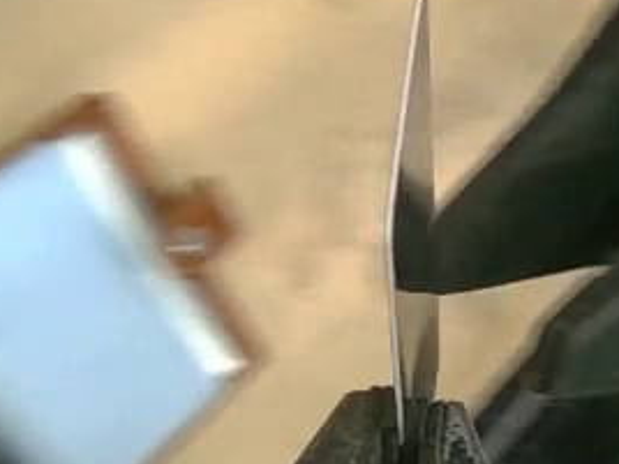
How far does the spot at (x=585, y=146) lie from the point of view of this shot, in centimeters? 18.4 centimeters.
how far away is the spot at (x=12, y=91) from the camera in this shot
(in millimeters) 292 millimeters.
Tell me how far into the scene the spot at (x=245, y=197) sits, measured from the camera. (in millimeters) 353 millimeters.
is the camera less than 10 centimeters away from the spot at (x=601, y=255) No.
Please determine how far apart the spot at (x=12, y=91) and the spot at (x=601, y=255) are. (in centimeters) 17.4 centimeters.
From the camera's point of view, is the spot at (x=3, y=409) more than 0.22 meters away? Yes.
